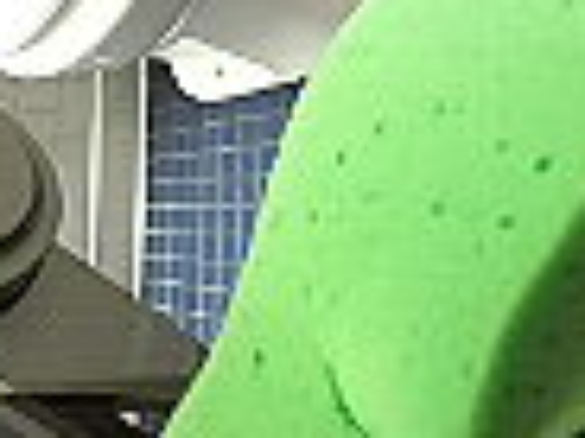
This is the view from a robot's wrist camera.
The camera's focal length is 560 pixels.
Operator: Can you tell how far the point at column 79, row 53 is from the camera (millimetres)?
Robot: 637
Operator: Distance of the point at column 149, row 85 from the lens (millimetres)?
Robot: 1262
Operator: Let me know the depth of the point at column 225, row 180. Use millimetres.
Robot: 1063
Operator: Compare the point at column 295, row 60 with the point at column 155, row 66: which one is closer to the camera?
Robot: point at column 295, row 60
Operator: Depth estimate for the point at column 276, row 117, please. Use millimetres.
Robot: 970
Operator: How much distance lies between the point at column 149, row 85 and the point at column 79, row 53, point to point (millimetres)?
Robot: 639
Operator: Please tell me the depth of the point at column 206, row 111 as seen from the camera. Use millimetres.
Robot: 1111
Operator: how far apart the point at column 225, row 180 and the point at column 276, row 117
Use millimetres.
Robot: 171
